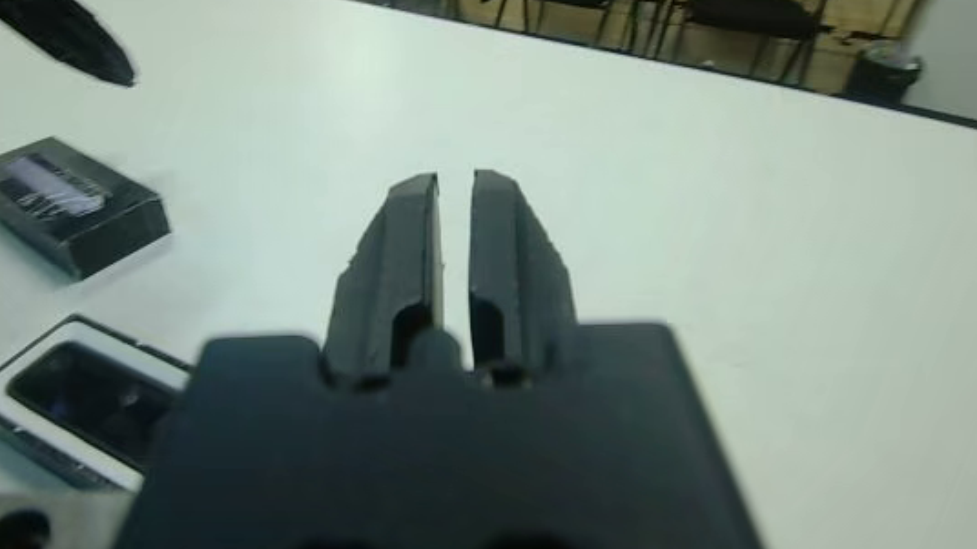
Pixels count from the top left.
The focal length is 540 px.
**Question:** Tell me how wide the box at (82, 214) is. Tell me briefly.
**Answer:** The physical width of the box at (82, 214) comes out to 0.061m.

